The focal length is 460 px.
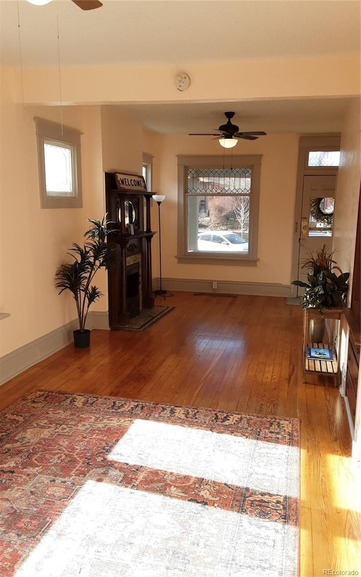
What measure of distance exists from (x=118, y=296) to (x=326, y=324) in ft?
8.70

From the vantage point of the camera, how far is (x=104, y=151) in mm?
5480

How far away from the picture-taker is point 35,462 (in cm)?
292

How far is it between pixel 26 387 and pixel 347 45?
3.72 m

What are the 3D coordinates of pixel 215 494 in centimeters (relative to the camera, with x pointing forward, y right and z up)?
(262, 20, -118)

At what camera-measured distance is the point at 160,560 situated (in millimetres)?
2135

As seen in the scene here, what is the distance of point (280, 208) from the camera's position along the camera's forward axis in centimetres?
785

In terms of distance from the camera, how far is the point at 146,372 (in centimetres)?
448

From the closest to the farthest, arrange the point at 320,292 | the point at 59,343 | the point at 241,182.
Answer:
the point at 320,292 → the point at 59,343 → the point at 241,182

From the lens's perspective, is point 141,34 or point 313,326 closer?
point 141,34

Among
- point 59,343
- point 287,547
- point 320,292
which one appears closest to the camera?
point 287,547

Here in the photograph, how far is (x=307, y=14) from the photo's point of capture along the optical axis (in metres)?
2.70

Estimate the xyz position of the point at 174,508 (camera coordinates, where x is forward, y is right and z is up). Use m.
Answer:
(2.49, -0.03, -1.20)

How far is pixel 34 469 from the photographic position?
9.36 feet

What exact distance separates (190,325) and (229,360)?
1.43 metres

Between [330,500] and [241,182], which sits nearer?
[330,500]

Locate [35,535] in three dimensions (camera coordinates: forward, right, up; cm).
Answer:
(229, -72, -124)

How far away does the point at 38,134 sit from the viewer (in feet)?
14.8

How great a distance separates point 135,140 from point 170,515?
5.18m

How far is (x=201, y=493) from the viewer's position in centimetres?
262

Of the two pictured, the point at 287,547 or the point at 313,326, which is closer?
the point at 287,547

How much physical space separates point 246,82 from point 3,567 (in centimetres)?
355

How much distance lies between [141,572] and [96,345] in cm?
337
